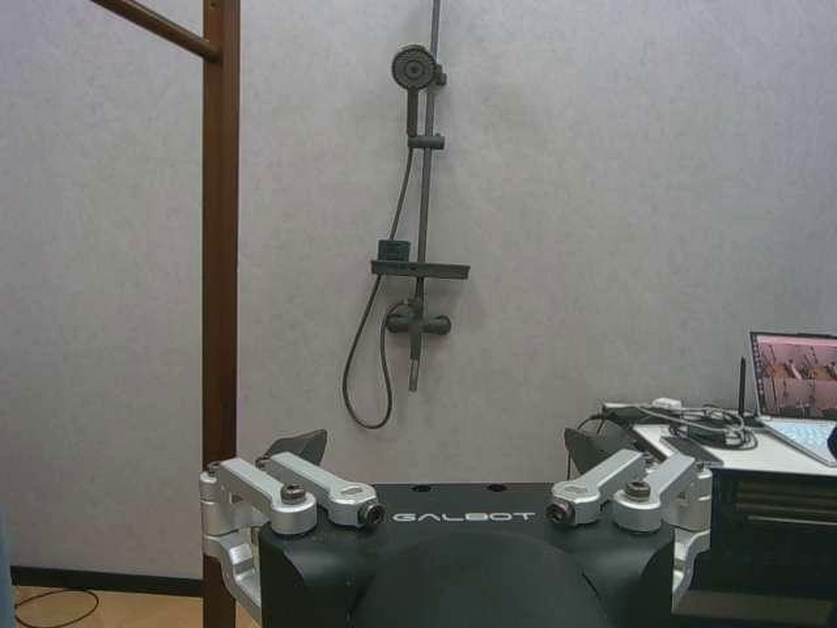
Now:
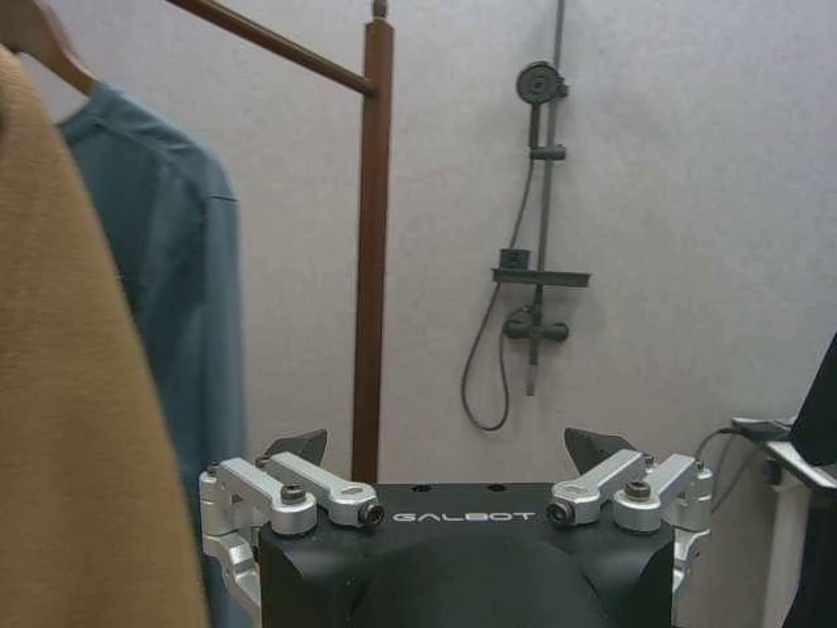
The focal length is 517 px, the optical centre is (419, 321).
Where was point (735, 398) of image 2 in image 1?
[606, 385]
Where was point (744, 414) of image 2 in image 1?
[613, 399]
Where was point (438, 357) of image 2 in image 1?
[318, 355]
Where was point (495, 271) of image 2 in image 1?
[374, 263]
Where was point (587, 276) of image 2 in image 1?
[468, 268]
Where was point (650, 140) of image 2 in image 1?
[525, 134]
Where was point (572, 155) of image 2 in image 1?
[450, 145]
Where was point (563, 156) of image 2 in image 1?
[441, 145]
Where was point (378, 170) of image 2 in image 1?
[224, 146]
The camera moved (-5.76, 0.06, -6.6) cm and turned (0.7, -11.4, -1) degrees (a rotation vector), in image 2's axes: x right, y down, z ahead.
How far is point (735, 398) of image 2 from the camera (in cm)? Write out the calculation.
Match in image 1: (606, 385)
Lens distortion: small
With the camera's turn undone = (606, 385) rotated by (-0.7, 11.4, 1) degrees = (732, 403)
Shift in y = 403 - 398 = 5 px, too small to triangulate
Depth: about 151.1 cm
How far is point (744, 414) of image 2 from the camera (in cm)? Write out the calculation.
Match in image 1: (613, 399)
Lens distortion: small
With the camera's turn undone = (613, 399) rotated by (-0.7, 11.4, 1) degrees = (741, 419)
Shift in y = 419 - 414 = 5 px, too small to triangulate
Depth: about 150.8 cm
